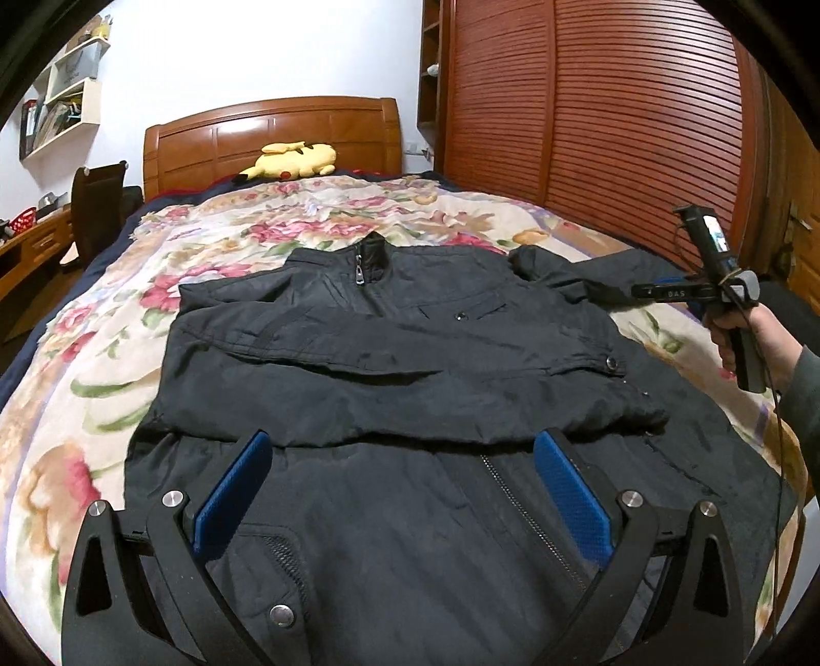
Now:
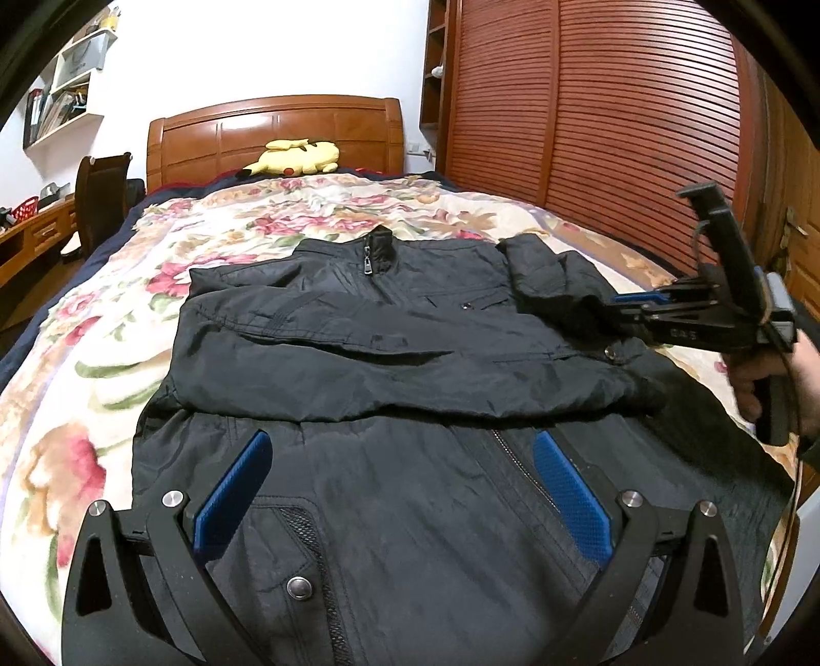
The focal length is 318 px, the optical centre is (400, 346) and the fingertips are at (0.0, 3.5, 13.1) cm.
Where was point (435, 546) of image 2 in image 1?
[414, 576]
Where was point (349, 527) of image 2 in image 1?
[330, 557]
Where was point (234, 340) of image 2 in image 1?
[222, 359]
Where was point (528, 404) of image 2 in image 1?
[518, 428]
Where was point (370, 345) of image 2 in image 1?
[356, 364]
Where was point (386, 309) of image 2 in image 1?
[375, 322]
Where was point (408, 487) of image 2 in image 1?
[390, 516]
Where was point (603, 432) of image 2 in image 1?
[599, 454]
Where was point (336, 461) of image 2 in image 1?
[318, 490]
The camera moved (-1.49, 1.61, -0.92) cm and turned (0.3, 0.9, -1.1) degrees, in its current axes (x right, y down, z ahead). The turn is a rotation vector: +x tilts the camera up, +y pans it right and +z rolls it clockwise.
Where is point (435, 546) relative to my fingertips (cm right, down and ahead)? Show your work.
In image 1: (414, 576)
Lens distortion: too large to triangulate
Depth by eye ≈ 13.9 cm
Right of the camera ≈ 1.8 cm
Down from the camera ≈ 10.3 cm
From the fingertips = (right, down, depth) - fingertips = (1.8, 10.3, 13.9) - (0.0, 3.5, 13.1) = (1.8, 6.8, 0.8) cm
Would the fingertips close on that exact spot? no
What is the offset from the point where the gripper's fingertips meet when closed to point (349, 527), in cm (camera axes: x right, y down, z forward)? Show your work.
In image 1: (330, 557)
Lens distortion: too large to triangulate
Depth by eye ≈ 14.7 cm
Right of the camera ≈ -2.7 cm
Down from the camera ≈ 9.6 cm
From the fingertips = (right, down, depth) - fingertips = (-2.7, 9.6, 14.7) - (0.0, 3.5, 13.1) = (-2.7, 6.1, 1.6) cm
Would the fingertips close on that exact spot? no
